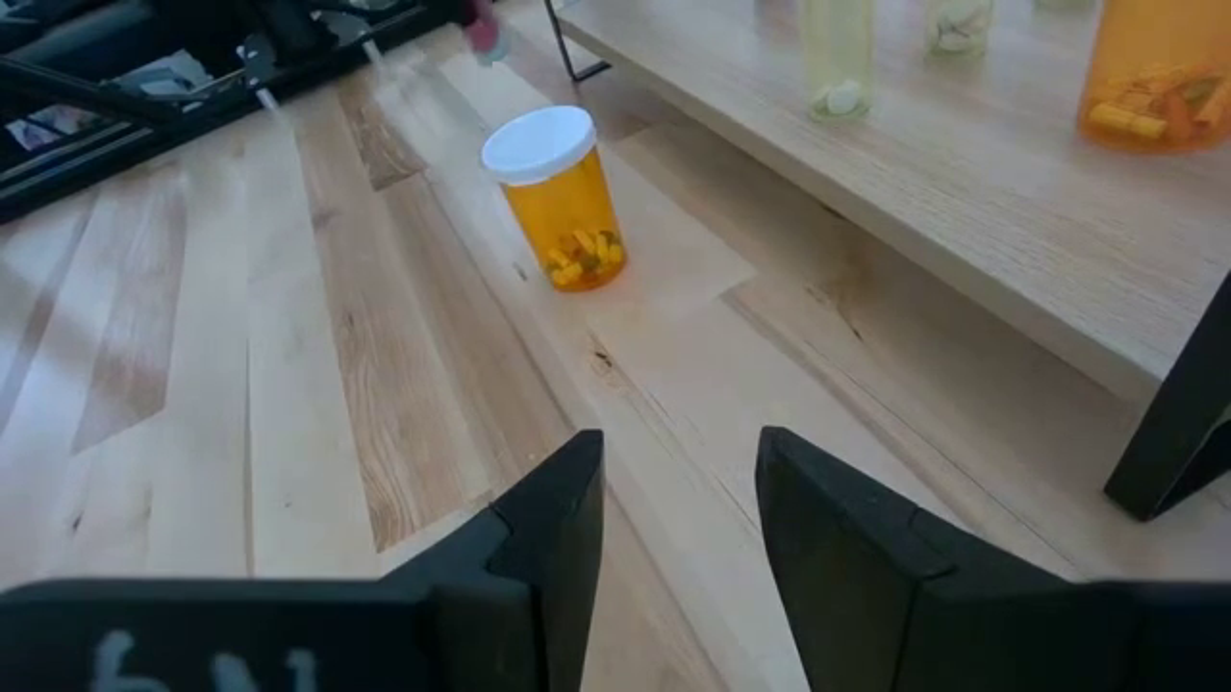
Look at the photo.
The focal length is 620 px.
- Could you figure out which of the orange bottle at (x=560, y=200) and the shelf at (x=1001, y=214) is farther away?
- The orange bottle, it's more distant.
